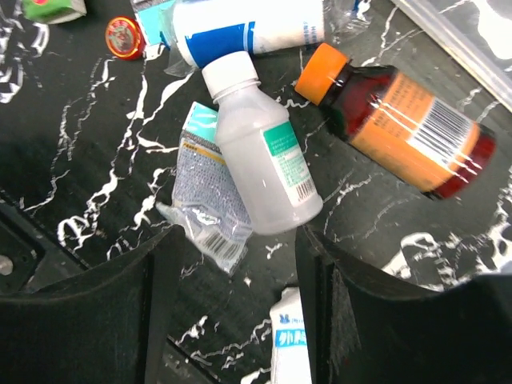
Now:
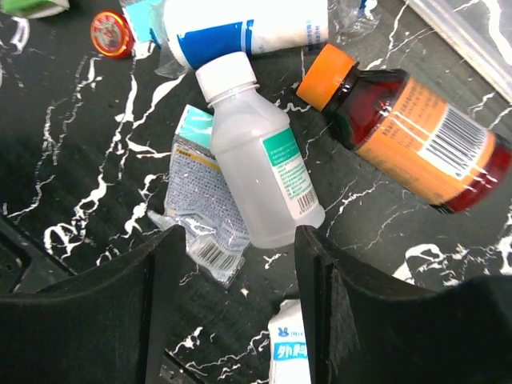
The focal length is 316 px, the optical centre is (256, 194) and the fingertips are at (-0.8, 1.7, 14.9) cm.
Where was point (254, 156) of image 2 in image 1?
[255, 147]
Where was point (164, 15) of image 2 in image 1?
[173, 18]
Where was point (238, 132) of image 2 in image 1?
[240, 124]
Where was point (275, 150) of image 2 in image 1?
[275, 140]
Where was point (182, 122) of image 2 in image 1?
[188, 118]
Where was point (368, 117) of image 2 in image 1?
[360, 109]
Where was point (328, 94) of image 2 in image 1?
[323, 88]
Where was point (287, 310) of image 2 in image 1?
[288, 298]
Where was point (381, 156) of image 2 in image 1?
[373, 145]
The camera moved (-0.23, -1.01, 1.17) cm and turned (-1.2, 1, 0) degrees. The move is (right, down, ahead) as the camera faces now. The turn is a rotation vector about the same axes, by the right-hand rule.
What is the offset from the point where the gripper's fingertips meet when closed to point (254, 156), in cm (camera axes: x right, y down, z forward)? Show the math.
In image 1: (255, 147)
Lens distortion: small
Corrected for the turn = (255, 147) rotated by (1.2, -1, 0) degrees = (249, 140)
Disparity in y = 140 - 156 = -16 px
Pixels from centre = 140 - 194 = -54 px
Depth = (focal length * move down - pixels from centre * move ahead) / disparity = (316 * (-1.01) - (-54) * 1.17) / (-16) = (-319.16 - (-63.18)) / (-16) = -255.98 / (-16) = 16.0 cm
Right of the camera = (x - centre x) * depth / focal length = (254 - 256) * 16.0 / 316 = -0.1 cm
Down from the camera = (y - centre y) * depth / focal length = (156 - 194) * 16.0 / 316 = -1.9 cm
From the fingertips = (right, down, depth) - fingertips = (-0.1, -1.9, 16.0) - (-0.8, 1.7, 14.9) = (0.7, -3.6, 1.1) cm
Between the fingers? no
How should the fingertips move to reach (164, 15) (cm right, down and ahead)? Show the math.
In image 1: (173, 18)
Lens distortion: small
Corrected for the turn = (173, 18) rotated by (1.2, -1, 0) degrees = (166, 8)
Disparity in y = 8 - 15 = -7 px, too small to triangulate
Estimated depth: about 15.5 cm
Right of the camera = (x - centre x) * depth / focal length = (164 - 256) * 15.5 / 316 = -4.5 cm
Down from the camera = (y - centre y) * depth / focal length = (15 - 194) * 15.5 / 316 = -8.8 cm
From the fingertips = (right, down, depth) - fingertips = (-4.5, -8.8, 15.5) - (-0.8, 1.7, 14.9) = (-3.7, -10.5, 0.6) cm
Between the fingers? no
